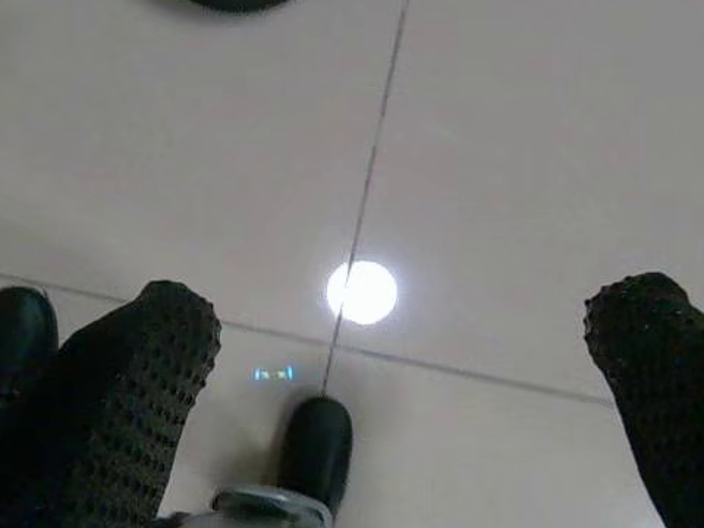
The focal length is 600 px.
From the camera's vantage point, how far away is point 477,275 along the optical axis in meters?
0.623

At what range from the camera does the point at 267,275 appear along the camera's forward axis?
0.617 meters

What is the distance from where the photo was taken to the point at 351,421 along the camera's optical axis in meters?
0.606

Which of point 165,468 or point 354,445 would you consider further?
point 354,445

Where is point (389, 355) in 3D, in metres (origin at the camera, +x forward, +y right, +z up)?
(0.615, 0.039, -0.095)

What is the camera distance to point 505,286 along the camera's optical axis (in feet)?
2.036

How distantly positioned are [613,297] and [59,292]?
61.3 centimetres

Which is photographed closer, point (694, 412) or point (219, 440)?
point (694, 412)

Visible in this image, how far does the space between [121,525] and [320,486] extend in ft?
1.714

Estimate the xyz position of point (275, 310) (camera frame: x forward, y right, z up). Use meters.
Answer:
(0.614, -0.080, -0.048)

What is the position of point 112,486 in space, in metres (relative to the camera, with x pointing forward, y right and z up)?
(0.069, -0.028, -0.026)

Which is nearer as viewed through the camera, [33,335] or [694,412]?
[694,412]

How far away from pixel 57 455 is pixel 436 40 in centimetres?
65.5

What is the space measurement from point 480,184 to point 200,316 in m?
0.568

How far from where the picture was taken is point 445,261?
624mm

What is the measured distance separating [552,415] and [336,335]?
238 millimetres

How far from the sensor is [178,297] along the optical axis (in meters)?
0.096

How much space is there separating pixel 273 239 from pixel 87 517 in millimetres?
563

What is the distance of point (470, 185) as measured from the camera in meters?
0.632

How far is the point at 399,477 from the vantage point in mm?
600

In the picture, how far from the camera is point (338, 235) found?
62.5 cm
